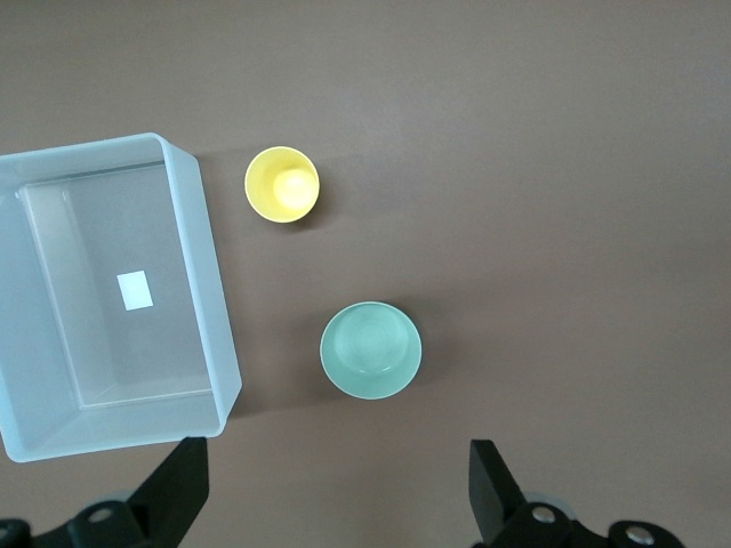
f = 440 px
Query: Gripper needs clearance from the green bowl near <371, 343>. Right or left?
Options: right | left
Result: left
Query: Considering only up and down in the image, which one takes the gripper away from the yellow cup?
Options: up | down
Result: down
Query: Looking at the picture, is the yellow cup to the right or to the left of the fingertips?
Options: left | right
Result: left
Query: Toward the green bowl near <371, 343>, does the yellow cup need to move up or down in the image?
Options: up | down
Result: down
